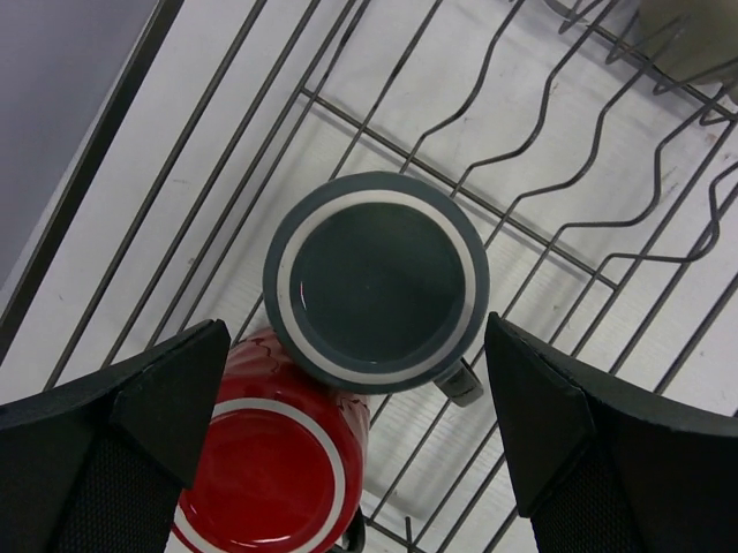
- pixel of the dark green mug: [375, 282]
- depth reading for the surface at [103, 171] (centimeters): 26.9
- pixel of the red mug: [271, 461]
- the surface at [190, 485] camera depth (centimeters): 12.2
